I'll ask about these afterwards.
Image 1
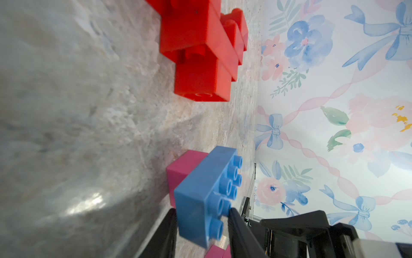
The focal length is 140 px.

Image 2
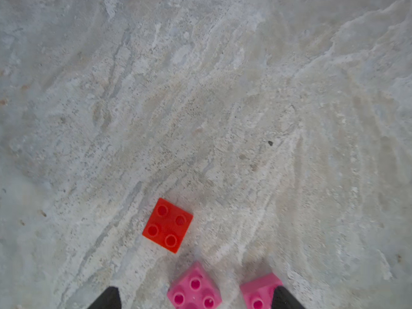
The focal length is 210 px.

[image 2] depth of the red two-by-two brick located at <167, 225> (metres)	0.166
